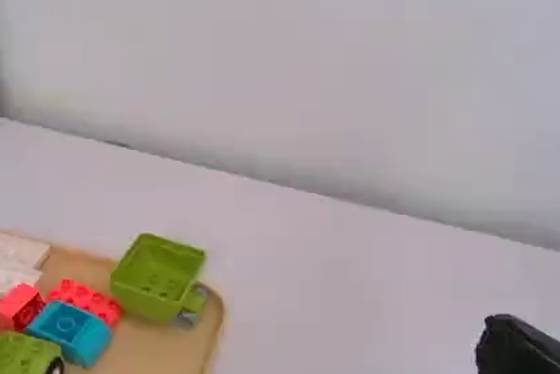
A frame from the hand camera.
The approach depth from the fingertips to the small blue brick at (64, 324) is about 241 mm.
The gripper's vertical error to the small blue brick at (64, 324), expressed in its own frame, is 227 mm down.
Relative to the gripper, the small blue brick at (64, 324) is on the left.
